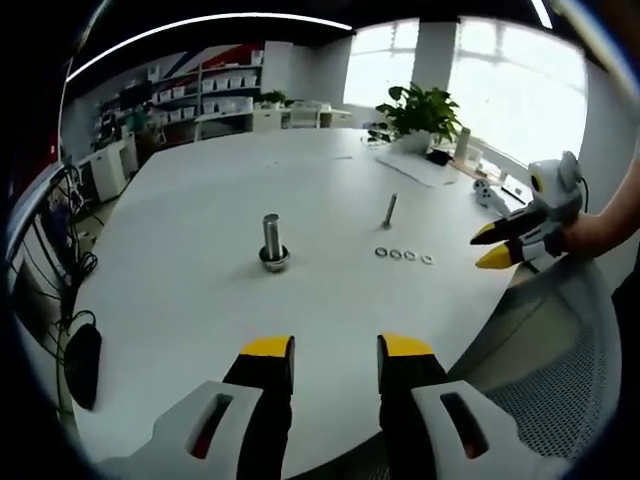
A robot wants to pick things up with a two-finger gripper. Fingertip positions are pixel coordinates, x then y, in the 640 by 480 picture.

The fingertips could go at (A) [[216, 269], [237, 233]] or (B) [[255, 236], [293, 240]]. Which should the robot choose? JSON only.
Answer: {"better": "B", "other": "misses"}

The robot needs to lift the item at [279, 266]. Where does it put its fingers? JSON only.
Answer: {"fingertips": [[259, 240], [286, 240]]}

